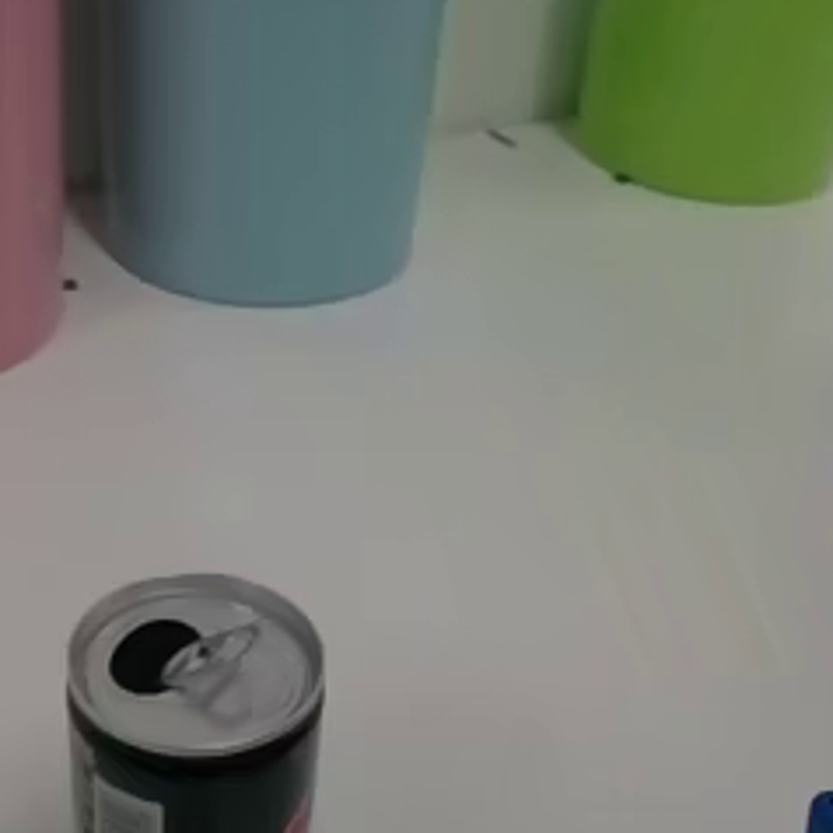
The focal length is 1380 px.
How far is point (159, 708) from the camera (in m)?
0.268
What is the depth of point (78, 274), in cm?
63.8
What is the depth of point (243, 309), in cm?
61.8
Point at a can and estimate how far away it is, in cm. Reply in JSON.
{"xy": [197, 824], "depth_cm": 26.7}
